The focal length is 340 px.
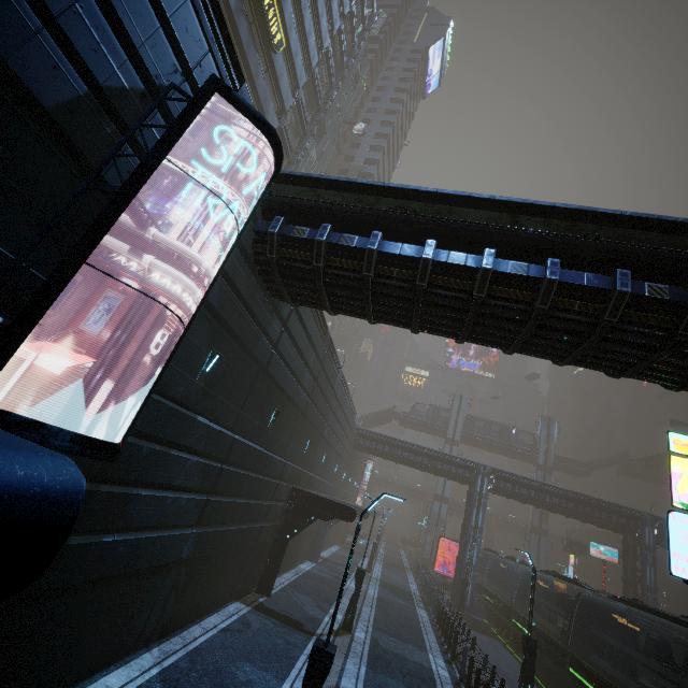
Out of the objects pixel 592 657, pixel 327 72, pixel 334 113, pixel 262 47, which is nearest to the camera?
pixel 592 657

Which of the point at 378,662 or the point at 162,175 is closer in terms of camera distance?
the point at 162,175

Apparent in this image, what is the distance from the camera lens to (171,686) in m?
8.31

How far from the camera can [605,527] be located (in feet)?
102

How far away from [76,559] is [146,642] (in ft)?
17.0

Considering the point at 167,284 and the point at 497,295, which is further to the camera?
the point at 497,295

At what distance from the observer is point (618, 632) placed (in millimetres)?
14469

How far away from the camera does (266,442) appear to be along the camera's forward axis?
14102 mm

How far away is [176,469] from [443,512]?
174 ft

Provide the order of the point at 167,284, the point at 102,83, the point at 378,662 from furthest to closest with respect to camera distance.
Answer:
the point at 378,662 → the point at 167,284 → the point at 102,83

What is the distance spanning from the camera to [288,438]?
54.6 ft

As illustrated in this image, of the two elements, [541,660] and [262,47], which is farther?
[262,47]

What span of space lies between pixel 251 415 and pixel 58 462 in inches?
418

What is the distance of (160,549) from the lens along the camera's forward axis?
8.67 metres

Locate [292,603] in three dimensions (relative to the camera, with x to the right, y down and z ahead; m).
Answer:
(-2.48, 12.62, 16.72)

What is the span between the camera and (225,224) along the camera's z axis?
8367 mm

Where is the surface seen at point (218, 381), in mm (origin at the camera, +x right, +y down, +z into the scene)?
(-3567, 1056, 9797)

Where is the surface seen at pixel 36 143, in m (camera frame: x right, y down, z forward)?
(-4.03, -2.62, 4.50)

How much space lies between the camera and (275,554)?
56.3ft

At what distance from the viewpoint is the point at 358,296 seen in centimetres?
936

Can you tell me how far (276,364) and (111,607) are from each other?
7.75 m

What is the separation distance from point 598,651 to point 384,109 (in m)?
66.2

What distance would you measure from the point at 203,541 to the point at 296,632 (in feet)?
21.7
